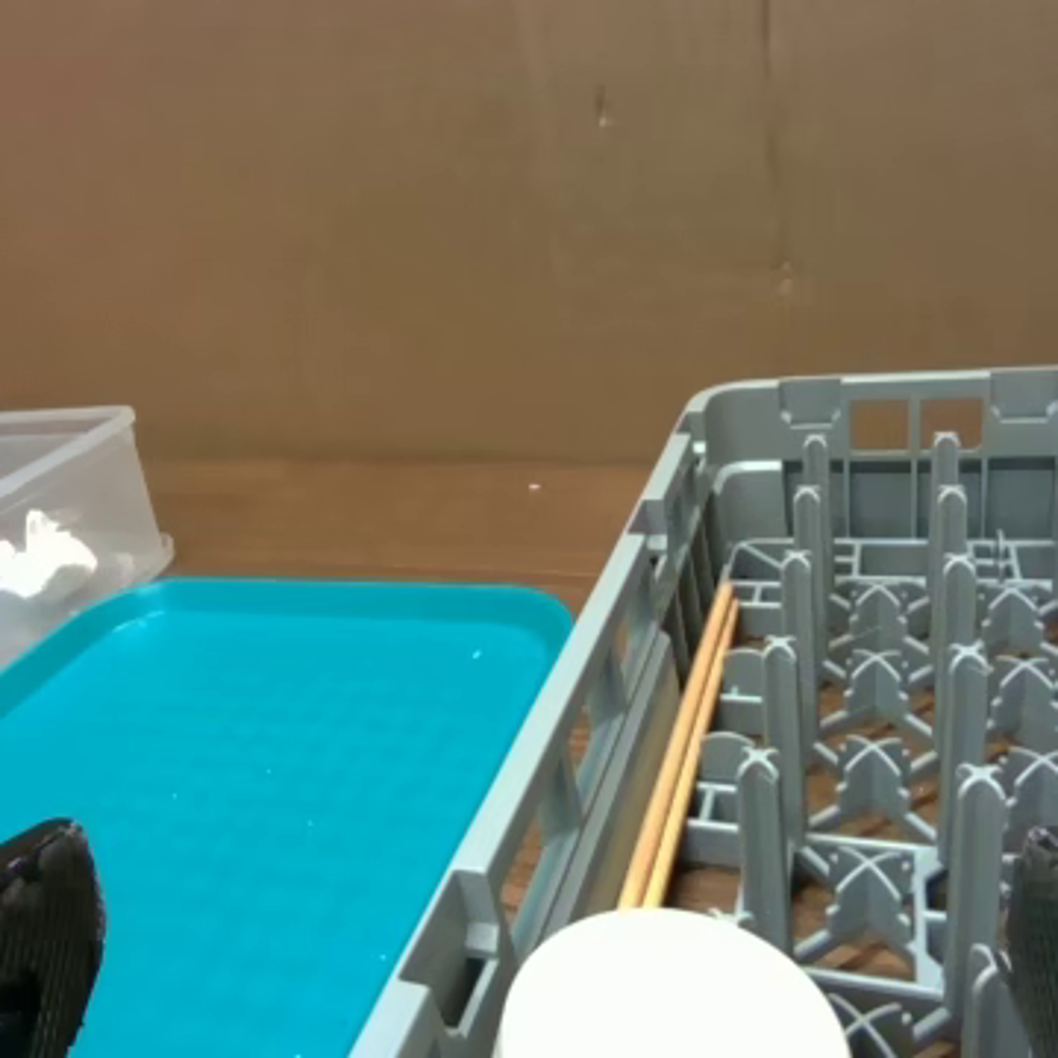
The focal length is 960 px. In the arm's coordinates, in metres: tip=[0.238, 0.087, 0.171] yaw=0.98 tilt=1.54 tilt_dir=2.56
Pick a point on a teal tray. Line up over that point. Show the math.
Teal tray: pixel (260, 724)
Going straight down, the gripper lands: below the picture
Error right in the picture ≈ -0.167 m
Error up in the picture ≈ 0.289 m
Picture right, in the arm's axes = (cos(yaw), sin(yaw)) = (cos(0.98), sin(0.98)) = (0.557, 0.830)
Picture up, in the arm's axes = (-sin(yaw), cos(yaw)) = (-0.830, 0.557)
Move = error right · picture right + error up · picture up = -0.167 · (0.557, 0.830) + 0.289 · (-0.830, 0.557) = (-0.333, 0.022) m
Target = tip + move = (0.238, 0.087) + (-0.333, 0.022) = (-0.095, 0.109) m
Distance to move = √((-0.333)² + 0.022²) = 0.334 m
Lined up already (within 0.02 m)? 0.334 ≥ 0.02, so no
